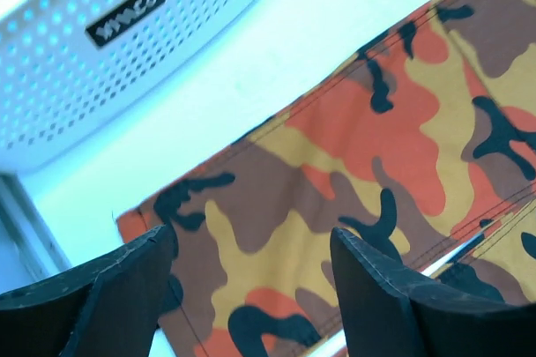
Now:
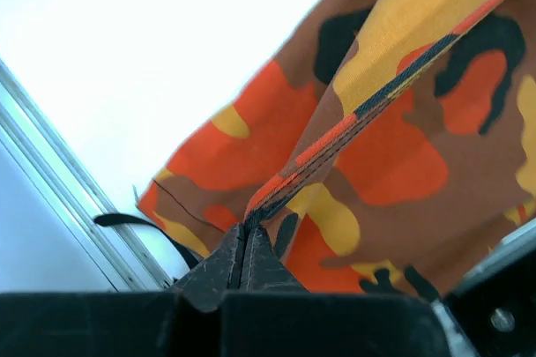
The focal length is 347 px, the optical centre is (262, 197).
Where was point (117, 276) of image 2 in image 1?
out of view
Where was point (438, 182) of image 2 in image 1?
out of view
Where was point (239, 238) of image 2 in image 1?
on the gripper
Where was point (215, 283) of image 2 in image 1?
on the gripper
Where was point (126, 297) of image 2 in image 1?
on the gripper
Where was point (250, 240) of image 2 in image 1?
on the gripper
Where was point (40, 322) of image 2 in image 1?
on the gripper
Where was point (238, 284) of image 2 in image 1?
on the gripper
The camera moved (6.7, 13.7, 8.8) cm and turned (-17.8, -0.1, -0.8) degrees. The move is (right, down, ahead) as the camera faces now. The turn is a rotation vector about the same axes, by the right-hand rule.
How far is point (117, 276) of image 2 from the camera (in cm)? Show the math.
In image 1: out of view, so can't triangulate
Depth ~ 26.4 cm
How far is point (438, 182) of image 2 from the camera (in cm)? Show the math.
In image 1: out of view, so can't triangulate
Depth ~ 23.8 cm
